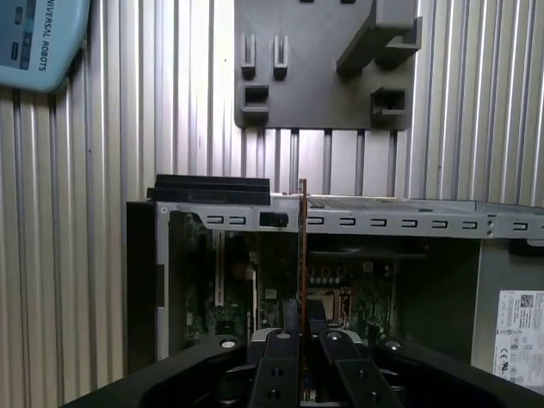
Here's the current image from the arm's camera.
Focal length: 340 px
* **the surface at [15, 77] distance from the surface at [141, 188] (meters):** 0.17
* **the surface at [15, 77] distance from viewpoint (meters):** 0.35
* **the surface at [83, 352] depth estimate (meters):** 0.41
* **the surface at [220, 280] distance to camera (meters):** 0.38
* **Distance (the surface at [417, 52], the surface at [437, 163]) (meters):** 0.13
